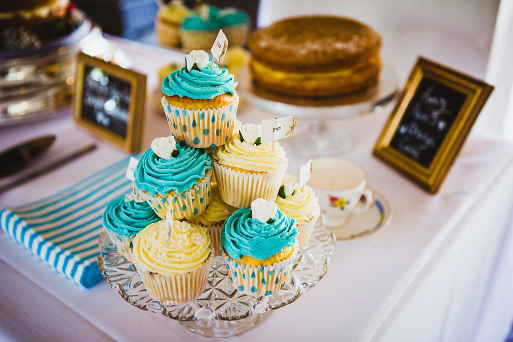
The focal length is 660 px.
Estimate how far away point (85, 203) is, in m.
0.860
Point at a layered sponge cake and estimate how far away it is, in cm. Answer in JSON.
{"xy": [315, 56], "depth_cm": 91.9}
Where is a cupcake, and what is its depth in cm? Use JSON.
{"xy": [200, 102], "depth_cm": 66.0}
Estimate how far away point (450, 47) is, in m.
1.150
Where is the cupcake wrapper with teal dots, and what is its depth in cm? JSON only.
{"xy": [259, 275], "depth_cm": 63.3}
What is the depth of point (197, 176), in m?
0.644
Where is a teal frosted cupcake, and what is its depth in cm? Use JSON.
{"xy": [259, 247], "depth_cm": 62.4}
